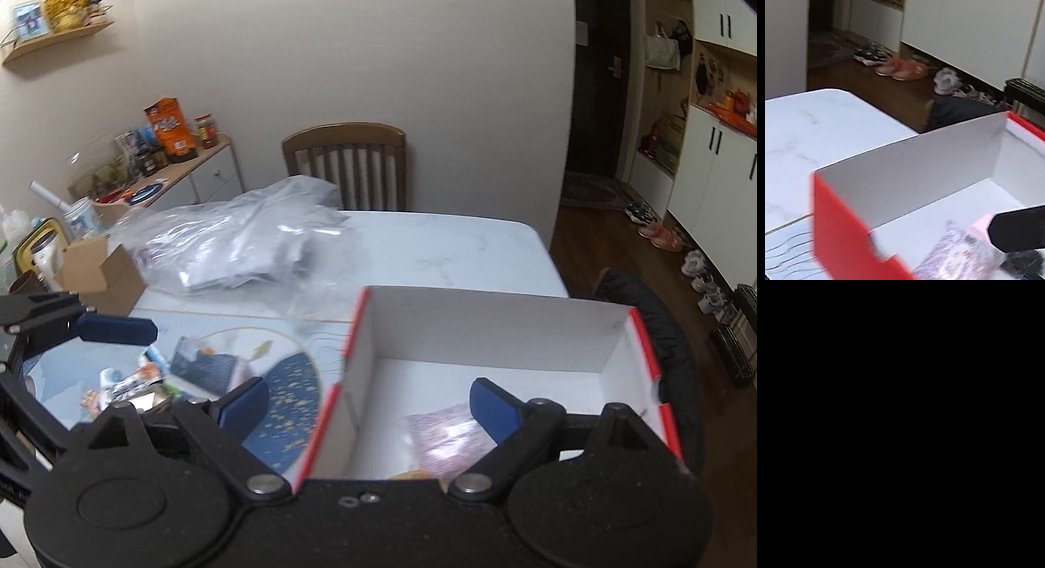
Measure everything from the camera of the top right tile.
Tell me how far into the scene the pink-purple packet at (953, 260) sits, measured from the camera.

36.2 centimeters

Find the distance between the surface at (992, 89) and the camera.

237.7 centimeters

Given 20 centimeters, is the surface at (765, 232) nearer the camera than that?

Nope

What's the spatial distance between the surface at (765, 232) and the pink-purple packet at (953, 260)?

20.8 centimeters

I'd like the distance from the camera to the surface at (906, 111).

233.0 centimeters

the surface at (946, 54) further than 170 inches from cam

Nope

